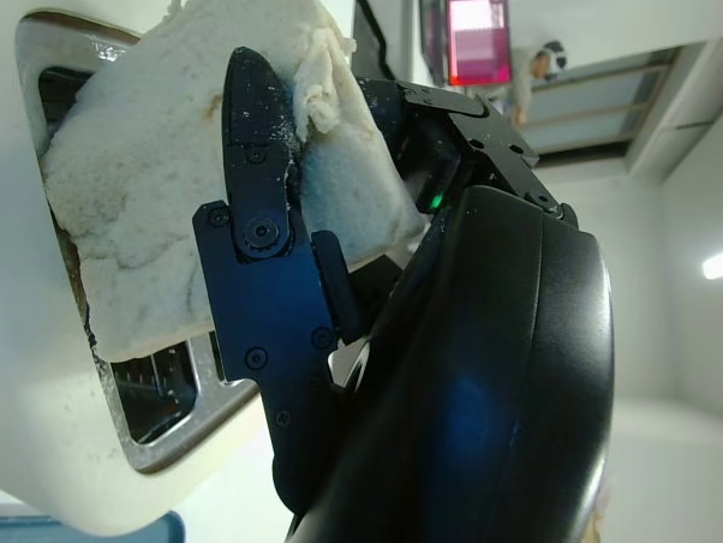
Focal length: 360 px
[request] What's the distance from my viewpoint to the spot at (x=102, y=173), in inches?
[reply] 3.7in
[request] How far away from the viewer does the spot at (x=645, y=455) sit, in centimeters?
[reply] 333.5cm
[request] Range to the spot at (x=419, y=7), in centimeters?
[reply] 115.3cm
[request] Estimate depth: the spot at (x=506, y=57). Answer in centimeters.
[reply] 135.6cm
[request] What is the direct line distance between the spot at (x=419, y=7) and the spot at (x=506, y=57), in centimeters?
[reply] 41.2cm
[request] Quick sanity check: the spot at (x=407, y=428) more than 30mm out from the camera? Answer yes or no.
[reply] Yes
